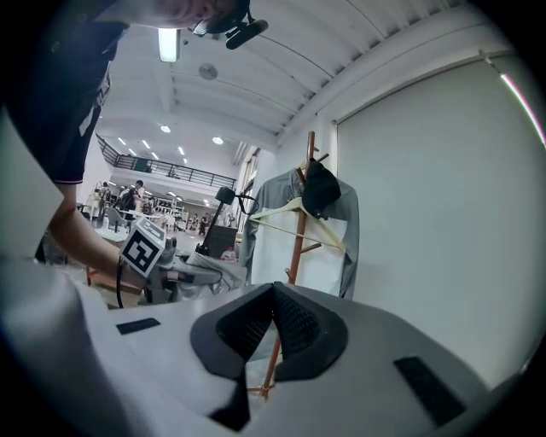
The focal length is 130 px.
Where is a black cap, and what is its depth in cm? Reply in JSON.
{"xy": [323, 190], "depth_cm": 43.3}
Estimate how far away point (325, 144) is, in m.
1.194
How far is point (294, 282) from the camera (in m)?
0.498
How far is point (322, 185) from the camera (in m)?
0.434
